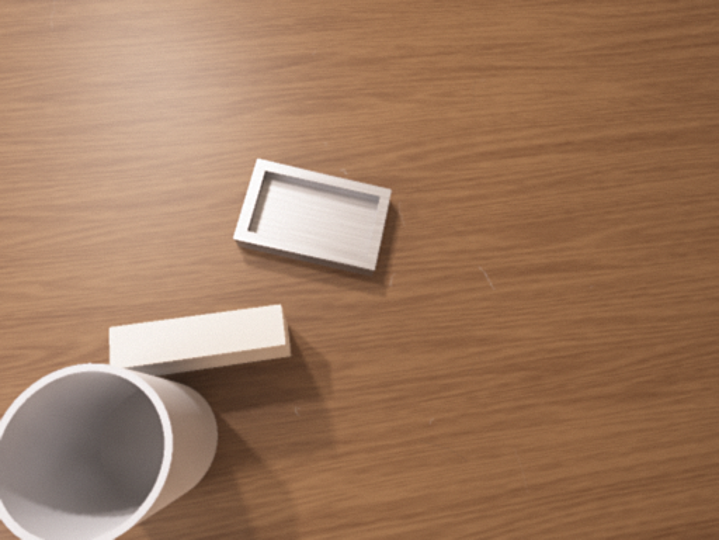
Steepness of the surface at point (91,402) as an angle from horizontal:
89 degrees
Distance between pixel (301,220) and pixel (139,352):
13.0 centimeters
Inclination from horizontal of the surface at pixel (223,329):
0 degrees
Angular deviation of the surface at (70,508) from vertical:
1 degree
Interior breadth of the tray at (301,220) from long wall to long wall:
4.4 centimeters
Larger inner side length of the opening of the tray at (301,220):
7.8 centimeters
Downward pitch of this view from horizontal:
73 degrees
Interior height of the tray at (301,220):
0.9 centimeters
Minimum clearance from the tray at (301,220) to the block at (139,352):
4.2 centimeters
